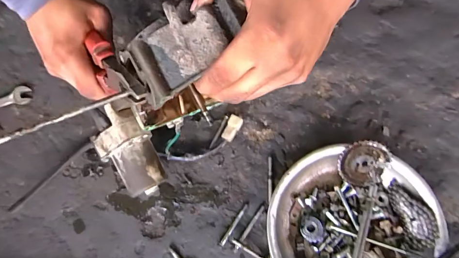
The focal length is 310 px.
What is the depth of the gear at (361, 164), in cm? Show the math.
Edge pixels: (339, 161), (391, 161)
Real span: about 6.7 cm
Span in the image = 391 - 339 = 52 px
Distance = focal length * real span / span in the image = 310 * 6.7 / 52 = 39.9 cm
